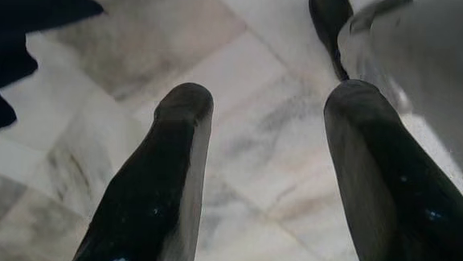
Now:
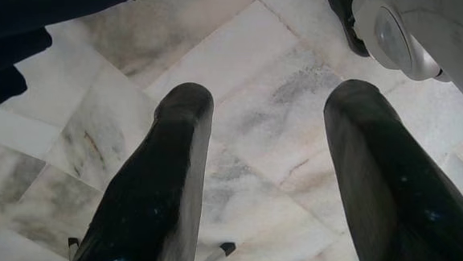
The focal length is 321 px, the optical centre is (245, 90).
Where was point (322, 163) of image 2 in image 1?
[310, 189]
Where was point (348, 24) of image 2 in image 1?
[335, 56]
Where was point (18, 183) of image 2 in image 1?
out of view
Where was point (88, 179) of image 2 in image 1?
[72, 204]
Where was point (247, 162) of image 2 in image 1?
[235, 188]
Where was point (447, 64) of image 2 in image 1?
moved
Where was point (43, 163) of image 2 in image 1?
[25, 187]
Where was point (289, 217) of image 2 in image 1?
[277, 245]
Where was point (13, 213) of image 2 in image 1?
out of view
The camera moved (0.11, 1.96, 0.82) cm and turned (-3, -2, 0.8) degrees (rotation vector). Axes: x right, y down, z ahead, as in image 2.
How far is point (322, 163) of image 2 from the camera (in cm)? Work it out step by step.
In image 1: (310, 189)
Lens distortion: small
Corrected for the turn = (310, 189) rotated by (3, 2, -0.8) degrees = (322, 171)
Parallax in y = 171 - 163 = 8 px, too small to triangulate
Estimated depth ~ 67.9 cm
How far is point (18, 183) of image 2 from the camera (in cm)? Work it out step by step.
In image 1: out of view, so can't triangulate
Estimated depth ~ 83.0 cm
